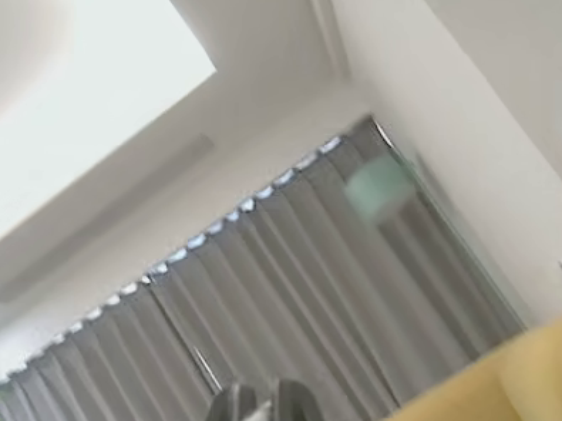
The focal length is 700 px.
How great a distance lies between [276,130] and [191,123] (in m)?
0.633

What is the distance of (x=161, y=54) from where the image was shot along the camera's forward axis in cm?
310.5

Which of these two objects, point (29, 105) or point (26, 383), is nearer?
point (29, 105)

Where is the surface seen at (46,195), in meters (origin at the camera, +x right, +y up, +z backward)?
(-1.074, 0.065, -3.243)

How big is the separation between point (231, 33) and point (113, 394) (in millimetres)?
2068

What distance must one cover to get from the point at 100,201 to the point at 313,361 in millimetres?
1398

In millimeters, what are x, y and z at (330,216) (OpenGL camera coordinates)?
(268, -42, -3883)

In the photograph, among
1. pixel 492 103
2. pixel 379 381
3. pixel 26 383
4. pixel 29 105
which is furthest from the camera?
pixel 26 383

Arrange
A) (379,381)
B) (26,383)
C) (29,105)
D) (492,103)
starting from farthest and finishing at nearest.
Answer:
(26,383), (379,381), (29,105), (492,103)

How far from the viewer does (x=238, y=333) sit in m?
3.829

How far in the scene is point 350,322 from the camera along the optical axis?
3.714m

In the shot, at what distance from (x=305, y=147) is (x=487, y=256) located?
123.4cm

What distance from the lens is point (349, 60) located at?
12.068ft

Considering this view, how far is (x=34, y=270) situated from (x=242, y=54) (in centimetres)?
165.7

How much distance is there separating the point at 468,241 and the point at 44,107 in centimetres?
203.4

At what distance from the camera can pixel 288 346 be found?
3.751 metres

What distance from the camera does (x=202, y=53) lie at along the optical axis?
3.170 m

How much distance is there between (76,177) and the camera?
10.566 feet

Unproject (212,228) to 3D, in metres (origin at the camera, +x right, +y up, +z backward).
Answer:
(-0.386, -0.104, -3.992)

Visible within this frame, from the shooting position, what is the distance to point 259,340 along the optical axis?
3794 millimetres

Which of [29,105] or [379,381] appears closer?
[29,105]

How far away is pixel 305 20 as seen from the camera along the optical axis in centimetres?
340.8
